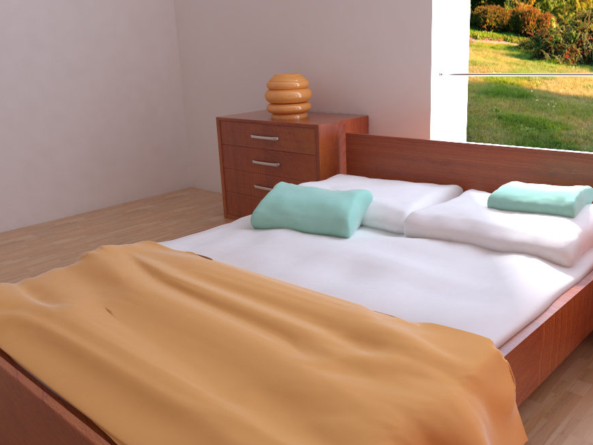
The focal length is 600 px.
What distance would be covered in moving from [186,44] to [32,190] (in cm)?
145

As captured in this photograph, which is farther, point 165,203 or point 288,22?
point 165,203

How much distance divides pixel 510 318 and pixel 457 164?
4.12ft

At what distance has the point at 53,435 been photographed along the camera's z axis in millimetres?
1300

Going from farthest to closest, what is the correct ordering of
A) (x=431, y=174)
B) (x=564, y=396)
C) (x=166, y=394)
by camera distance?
1. (x=431, y=174)
2. (x=564, y=396)
3. (x=166, y=394)

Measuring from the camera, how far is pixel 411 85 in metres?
3.04

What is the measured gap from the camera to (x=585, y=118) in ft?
14.5

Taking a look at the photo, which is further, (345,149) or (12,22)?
(12,22)

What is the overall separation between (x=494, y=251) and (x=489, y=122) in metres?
3.10

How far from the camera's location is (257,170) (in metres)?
3.39

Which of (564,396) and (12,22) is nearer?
(564,396)

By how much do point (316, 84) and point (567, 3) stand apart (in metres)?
2.18

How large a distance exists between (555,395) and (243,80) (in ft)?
9.25

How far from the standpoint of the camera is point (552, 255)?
6.13 feet

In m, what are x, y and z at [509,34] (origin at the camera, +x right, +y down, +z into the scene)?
(1.64, -1.45, 4.58)

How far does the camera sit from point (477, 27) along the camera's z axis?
4.68m

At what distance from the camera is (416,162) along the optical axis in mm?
2825

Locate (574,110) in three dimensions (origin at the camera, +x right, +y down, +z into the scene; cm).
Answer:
(209, -84, 446)

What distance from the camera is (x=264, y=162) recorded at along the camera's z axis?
10.8 ft

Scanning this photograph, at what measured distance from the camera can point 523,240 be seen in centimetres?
194

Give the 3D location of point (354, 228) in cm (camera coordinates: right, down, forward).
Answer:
(22, 2, 228)

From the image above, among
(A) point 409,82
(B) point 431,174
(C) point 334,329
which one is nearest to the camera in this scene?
(C) point 334,329

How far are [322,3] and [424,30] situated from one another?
26.6 inches
